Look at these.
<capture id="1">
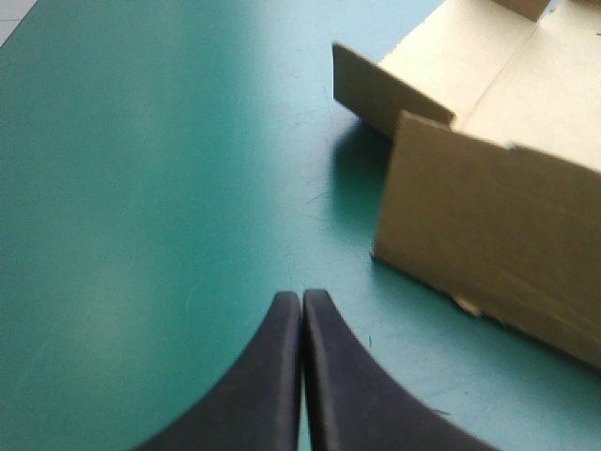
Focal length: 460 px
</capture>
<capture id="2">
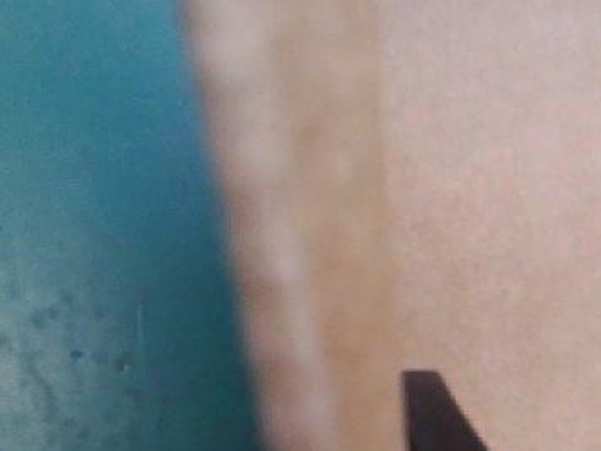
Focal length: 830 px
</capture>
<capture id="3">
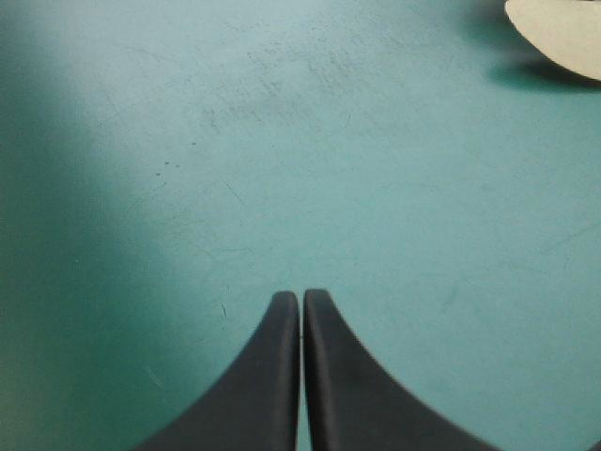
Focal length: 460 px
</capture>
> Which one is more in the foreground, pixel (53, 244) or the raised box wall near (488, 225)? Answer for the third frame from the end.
raised box wall near (488, 225)
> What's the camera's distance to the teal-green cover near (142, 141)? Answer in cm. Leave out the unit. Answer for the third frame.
41.1
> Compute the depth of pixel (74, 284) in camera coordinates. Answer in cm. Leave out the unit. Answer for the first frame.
31.1
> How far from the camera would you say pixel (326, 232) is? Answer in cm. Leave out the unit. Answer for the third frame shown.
33.5
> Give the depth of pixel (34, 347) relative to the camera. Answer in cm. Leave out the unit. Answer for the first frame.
28.2
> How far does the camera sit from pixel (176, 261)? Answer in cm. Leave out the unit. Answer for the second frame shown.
19.2
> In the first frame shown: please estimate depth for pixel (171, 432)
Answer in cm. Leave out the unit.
6.2
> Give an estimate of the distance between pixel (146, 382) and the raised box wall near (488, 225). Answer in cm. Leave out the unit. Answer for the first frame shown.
21.1
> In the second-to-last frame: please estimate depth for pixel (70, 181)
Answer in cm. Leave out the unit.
19.0
